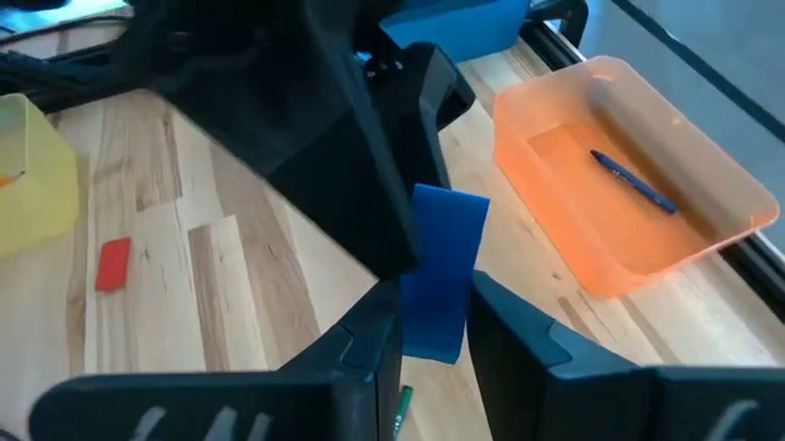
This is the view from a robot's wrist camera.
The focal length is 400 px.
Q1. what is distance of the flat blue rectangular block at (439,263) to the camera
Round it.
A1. Around 10 centimeters.

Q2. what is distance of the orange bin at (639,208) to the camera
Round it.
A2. Around 35 centimeters.

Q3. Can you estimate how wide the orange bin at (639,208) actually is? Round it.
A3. Approximately 14 centimeters.

